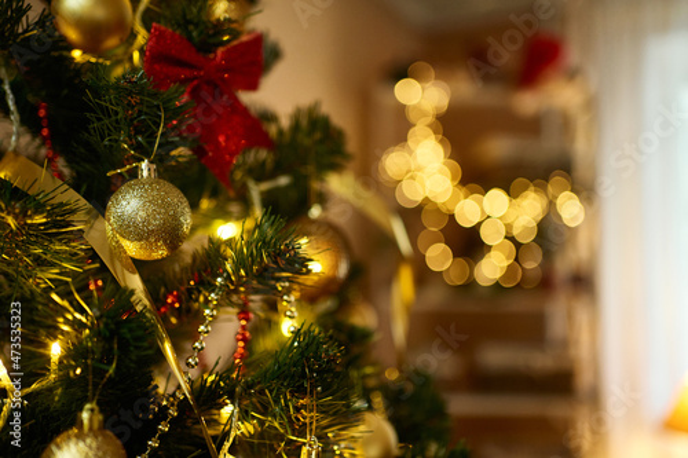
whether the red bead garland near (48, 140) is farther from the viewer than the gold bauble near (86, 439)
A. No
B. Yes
B
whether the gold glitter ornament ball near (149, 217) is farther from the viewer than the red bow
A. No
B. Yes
A
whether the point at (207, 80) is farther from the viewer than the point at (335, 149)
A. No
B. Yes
A
